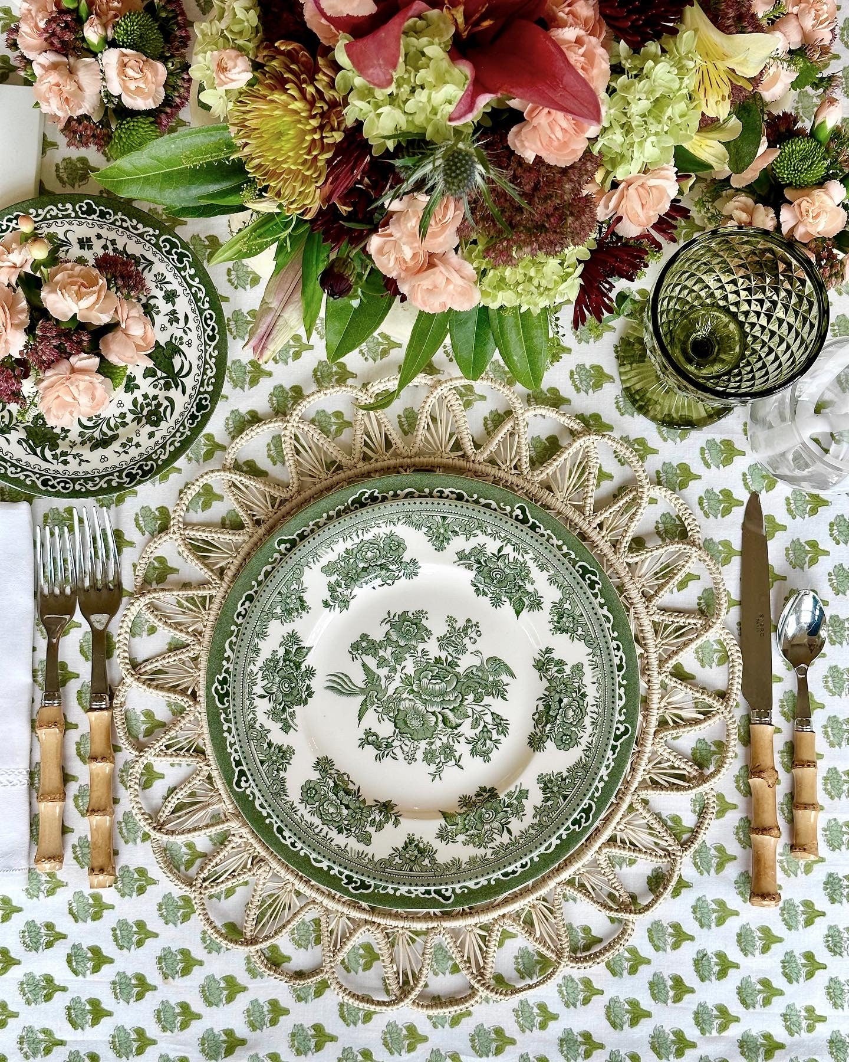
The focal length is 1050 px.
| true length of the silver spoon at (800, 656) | 15.5cm |
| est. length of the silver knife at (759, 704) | 23.8cm |
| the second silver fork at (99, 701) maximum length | 21.6cm |
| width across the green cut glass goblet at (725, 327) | 9.1cm |
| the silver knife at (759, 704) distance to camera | 60.8cm |
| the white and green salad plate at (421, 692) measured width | 25.0cm |
